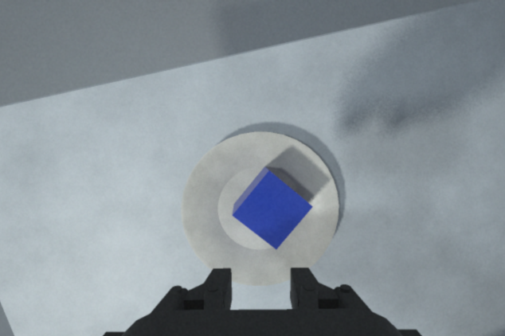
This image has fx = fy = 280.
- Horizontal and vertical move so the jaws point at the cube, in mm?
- Right by 8 mm, up by 16 mm.
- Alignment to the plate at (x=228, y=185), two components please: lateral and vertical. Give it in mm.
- Left by 33 mm, up by 28 mm.
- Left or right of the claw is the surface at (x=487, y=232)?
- Right.
